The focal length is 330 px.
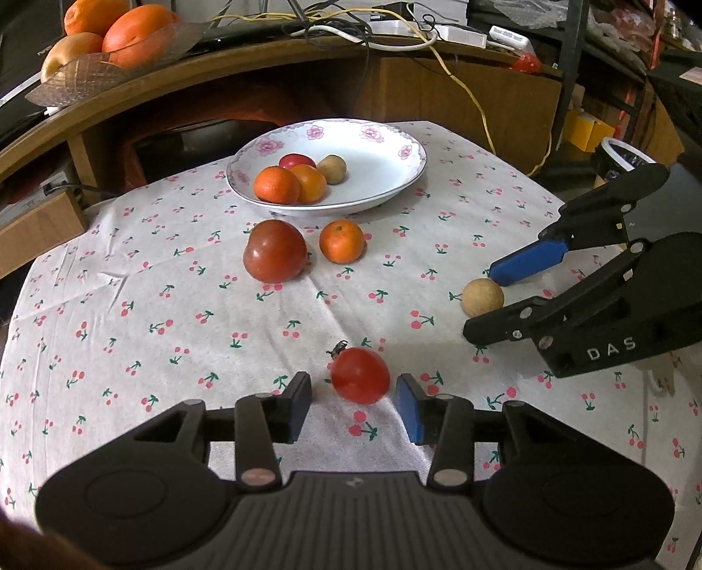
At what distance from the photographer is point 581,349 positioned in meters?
0.099

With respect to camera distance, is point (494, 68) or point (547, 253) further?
point (494, 68)

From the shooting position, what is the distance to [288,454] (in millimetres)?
145

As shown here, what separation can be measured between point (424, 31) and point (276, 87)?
0.260 meters

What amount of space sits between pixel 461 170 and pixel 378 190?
11.2cm

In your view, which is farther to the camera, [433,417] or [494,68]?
[494,68]

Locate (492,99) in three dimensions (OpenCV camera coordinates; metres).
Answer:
(0.243, -0.356, 0.448)

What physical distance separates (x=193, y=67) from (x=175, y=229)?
179 millimetres

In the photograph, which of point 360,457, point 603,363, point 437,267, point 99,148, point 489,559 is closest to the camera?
point 489,559

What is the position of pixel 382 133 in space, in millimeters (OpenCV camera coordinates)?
(31, -183, 314)

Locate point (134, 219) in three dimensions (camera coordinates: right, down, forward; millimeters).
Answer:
(-229, -89, 278)

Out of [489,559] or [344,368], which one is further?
[344,368]

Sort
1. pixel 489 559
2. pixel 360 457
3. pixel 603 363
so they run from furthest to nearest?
pixel 360 457 > pixel 603 363 > pixel 489 559

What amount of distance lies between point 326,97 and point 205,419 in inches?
25.89

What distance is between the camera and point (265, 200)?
22.7cm

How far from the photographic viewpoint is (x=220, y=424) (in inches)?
3.56

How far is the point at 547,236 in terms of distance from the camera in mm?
166

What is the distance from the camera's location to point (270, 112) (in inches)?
14.51

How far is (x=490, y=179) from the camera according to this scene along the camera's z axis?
308 millimetres

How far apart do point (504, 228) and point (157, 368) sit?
0.282 m

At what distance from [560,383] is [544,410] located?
0.87 inches

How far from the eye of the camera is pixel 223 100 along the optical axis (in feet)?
1.196

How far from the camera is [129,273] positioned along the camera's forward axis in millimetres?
224
